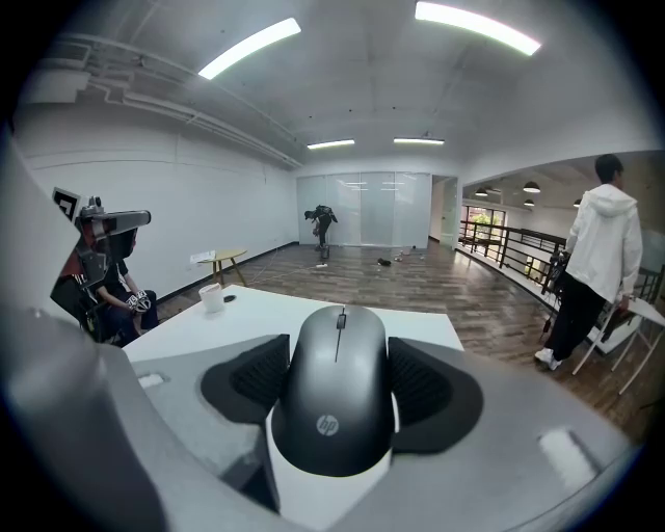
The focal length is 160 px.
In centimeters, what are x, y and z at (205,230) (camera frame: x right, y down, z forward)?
(-226.9, -59.4, 215.0)

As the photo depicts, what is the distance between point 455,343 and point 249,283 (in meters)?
2.574

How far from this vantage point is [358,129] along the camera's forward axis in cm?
325.2

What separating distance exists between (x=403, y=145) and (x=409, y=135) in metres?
0.337

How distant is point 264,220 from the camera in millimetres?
3537

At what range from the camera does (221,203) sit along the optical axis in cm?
237.2

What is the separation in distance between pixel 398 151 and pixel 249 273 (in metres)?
4.602

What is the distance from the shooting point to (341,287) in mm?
2147

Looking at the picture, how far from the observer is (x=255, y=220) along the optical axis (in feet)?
10.683

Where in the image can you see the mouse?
(336, 401)

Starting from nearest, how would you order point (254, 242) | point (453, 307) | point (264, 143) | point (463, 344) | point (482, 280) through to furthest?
point (463, 344), point (453, 307), point (482, 280), point (264, 143), point (254, 242)

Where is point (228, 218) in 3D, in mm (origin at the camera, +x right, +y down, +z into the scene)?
(-2126, -888, 2568)

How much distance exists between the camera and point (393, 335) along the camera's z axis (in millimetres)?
351

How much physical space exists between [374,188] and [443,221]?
7.889ft

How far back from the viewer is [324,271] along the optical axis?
2712mm

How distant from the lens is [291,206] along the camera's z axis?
447.3cm

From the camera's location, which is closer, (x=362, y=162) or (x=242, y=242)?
(x=242, y=242)

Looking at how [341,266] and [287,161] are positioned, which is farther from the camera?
[287,161]
